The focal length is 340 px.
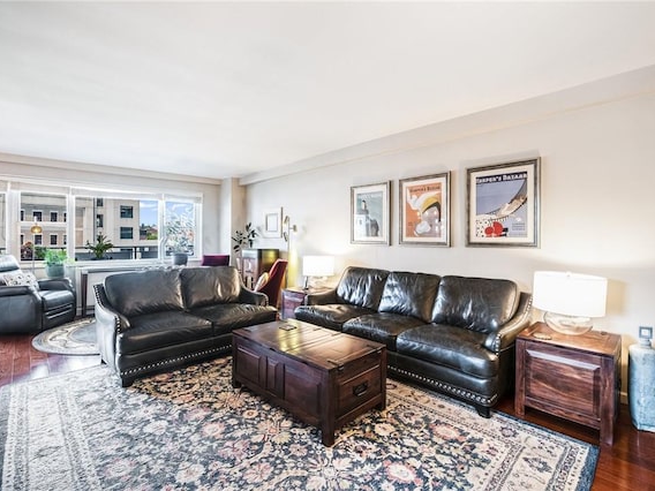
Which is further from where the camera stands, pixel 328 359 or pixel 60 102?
pixel 60 102

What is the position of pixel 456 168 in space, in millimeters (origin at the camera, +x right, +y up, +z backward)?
(1413, 844, -3780)

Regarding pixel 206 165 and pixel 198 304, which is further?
pixel 206 165

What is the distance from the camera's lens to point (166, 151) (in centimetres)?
499

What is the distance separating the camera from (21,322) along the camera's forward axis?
176 inches

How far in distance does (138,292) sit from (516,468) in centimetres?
371

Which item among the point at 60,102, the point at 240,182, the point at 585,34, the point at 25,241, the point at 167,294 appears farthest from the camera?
the point at 240,182

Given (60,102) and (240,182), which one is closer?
(60,102)

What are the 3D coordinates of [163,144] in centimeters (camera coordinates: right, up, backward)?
(-222, 136, -461)

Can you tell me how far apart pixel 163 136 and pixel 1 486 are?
11.9ft

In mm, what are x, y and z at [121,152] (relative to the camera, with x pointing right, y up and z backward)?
(-3065, 1381, -5072)

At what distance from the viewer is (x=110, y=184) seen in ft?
20.0

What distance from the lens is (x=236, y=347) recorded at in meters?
2.95

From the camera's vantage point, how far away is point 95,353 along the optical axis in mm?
3836

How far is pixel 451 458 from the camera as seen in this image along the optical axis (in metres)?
2.06

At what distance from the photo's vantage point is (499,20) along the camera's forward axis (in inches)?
78.4

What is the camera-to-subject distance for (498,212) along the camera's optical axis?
11.3 ft

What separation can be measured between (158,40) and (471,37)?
6.52 ft

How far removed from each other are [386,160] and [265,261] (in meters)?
2.80

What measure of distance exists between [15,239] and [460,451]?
679cm

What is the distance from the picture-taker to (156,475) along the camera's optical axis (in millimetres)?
1875

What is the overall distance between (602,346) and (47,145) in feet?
21.3

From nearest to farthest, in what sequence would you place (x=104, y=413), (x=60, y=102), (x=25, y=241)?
1. (x=104, y=413)
2. (x=60, y=102)
3. (x=25, y=241)
